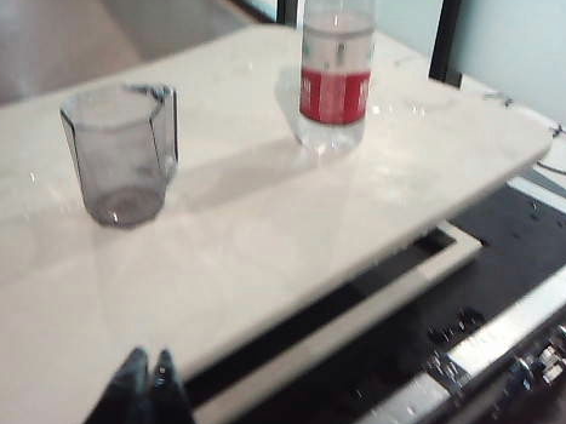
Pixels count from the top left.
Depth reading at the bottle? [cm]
47.9
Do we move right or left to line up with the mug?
left
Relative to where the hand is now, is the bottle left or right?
right
